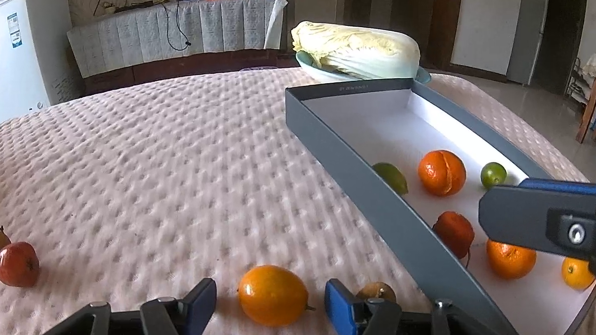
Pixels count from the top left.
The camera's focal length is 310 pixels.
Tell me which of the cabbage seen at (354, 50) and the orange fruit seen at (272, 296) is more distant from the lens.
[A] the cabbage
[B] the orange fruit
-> [A] the cabbage
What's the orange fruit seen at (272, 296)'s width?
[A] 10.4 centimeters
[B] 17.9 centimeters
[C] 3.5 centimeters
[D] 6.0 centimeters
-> [C] 3.5 centimeters
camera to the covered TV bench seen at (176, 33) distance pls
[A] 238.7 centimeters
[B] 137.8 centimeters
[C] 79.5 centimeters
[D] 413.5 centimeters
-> [B] 137.8 centimeters
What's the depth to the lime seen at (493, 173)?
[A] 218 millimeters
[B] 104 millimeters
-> [A] 218 millimeters
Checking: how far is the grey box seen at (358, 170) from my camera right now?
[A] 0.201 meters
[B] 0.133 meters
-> [A] 0.201 meters
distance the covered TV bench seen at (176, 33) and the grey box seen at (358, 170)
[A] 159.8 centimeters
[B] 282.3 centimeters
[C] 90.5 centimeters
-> [A] 159.8 centimeters
